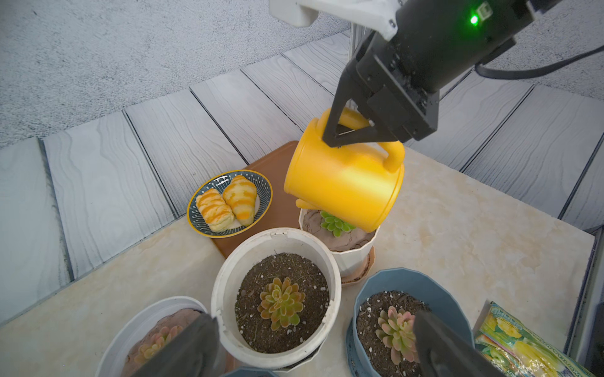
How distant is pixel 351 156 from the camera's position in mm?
220

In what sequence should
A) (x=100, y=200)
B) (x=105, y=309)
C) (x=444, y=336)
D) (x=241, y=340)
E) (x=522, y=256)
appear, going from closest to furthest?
1. (x=444, y=336)
2. (x=241, y=340)
3. (x=105, y=309)
4. (x=522, y=256)
5. (x=100, y=200)

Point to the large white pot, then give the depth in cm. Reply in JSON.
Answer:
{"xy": [221, 293], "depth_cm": 26.9}

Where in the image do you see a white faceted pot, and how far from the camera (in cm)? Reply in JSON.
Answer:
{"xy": [353, 258], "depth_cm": 33.7}

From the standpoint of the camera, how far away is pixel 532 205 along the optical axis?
1.686 feet

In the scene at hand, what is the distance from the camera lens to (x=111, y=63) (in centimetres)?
51.2

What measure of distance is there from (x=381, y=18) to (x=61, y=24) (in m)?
0.672

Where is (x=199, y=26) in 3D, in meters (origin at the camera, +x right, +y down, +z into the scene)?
(-0.301, -0.448, 0.581)

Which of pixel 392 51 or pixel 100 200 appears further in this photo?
pixel 100 200

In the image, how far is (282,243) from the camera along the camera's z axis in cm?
31.3

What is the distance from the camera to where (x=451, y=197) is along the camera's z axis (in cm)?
52.0

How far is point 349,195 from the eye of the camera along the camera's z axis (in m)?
0.225

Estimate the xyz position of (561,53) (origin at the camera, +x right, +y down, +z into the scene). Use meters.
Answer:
(0.605, -0.333, 0.510)

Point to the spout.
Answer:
(304, 204)

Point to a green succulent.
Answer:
(335, 223)

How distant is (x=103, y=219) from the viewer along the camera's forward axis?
17.99 inches

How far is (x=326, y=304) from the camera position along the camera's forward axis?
0.273m

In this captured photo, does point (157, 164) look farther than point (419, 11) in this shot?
Yes

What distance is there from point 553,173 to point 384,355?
0.603 meters

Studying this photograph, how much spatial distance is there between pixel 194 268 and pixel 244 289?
19.1 centimetres

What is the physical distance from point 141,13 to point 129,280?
56.5cm
